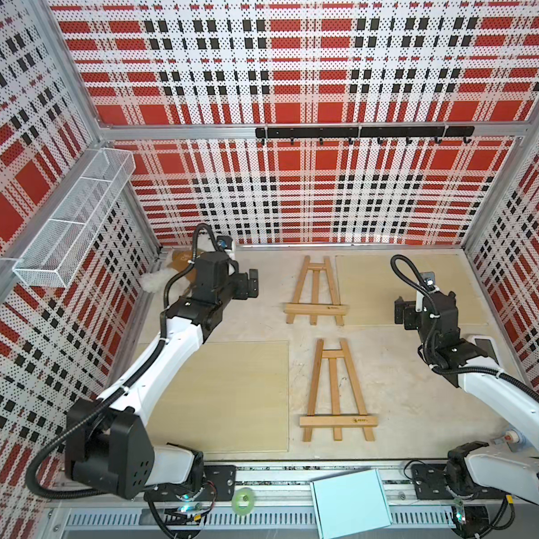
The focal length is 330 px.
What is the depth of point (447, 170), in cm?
104.8
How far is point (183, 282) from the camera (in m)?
1.042
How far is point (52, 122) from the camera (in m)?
0.767
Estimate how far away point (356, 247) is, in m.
1.310
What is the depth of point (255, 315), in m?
1.040
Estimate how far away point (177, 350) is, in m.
0.516
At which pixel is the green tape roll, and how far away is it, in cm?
(247, 492), 74.1 cm
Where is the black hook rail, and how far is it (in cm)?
(379, 132), 90.1 cm
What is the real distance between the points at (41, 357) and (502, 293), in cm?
129.3
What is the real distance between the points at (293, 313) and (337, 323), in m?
0.142
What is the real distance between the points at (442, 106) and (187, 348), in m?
0.879
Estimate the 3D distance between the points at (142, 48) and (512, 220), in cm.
112.5
